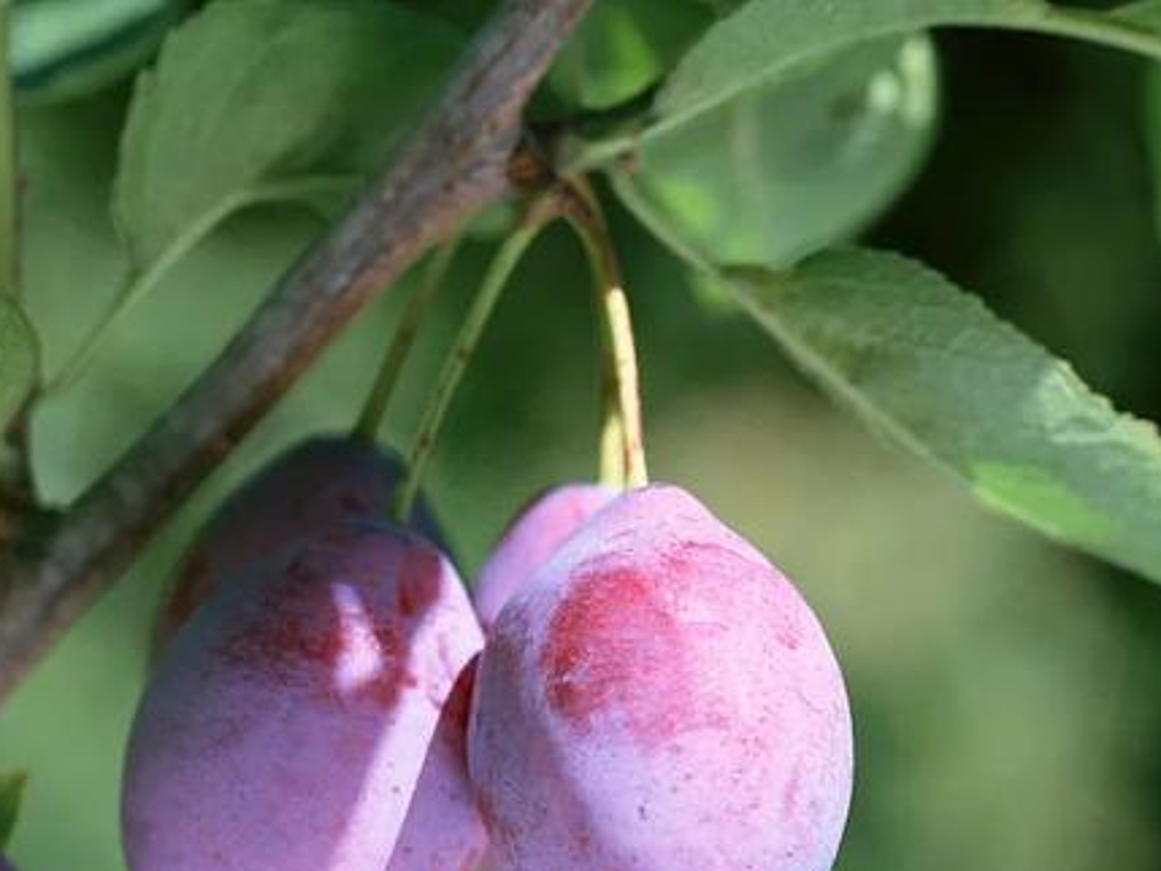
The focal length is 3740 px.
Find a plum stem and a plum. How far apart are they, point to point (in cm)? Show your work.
Plum stem: pixel (469, 347), depth ≈ 38.3 cm
Plum: pixel (658, 753), depth ≈ 33.7 cm
Difference across the image ≈ 4.2 cm
Depth difference = 38.3 - 33.7 = 4.6 cm
Total distance = √(difference across the image² + depth difference²) = √(4.2² + 4.6²) = 6.2 cm
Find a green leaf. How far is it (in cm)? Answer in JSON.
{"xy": [986, 412], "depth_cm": 38.4}
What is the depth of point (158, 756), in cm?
36.1
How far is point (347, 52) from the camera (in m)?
0.401
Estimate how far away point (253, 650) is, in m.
0.361
